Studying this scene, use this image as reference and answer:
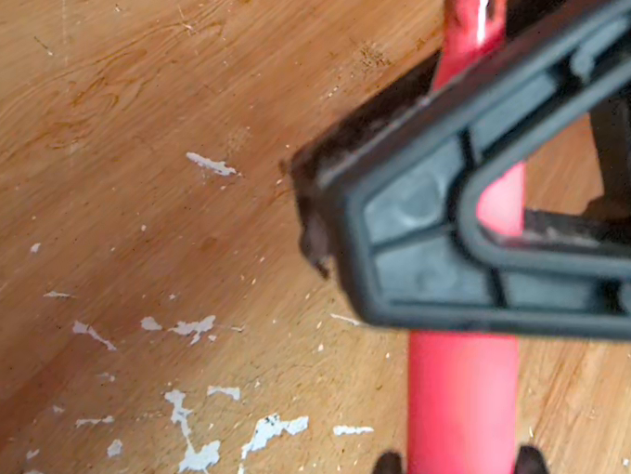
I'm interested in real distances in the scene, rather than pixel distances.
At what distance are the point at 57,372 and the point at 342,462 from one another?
131 mm

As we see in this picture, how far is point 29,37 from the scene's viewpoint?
1.311 ft

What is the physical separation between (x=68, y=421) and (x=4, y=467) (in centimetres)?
2.5

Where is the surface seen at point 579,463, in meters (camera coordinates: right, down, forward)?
(0.138, 0.109, 0.323)

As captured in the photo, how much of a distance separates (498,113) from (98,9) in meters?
0.40

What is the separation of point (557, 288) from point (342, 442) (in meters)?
0.26

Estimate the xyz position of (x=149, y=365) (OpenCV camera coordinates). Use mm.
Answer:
(-71, 52, 321)

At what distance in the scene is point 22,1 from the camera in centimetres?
41.2

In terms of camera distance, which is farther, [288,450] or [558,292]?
[288,450]

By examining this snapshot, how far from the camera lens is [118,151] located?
371 millimetres

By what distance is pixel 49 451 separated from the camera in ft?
0.99

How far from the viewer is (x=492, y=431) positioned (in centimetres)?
8.0

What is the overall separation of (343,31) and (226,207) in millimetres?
161

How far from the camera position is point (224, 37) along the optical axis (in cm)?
42.3

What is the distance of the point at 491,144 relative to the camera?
67 millimetres

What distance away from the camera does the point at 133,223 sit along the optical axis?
353 millimetres

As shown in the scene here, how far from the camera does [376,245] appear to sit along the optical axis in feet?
0.22

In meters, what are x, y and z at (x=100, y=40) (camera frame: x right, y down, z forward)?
(-0.128, -0.115, 0.407)

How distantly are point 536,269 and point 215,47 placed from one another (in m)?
0.38

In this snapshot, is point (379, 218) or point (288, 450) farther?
point (288, 450)
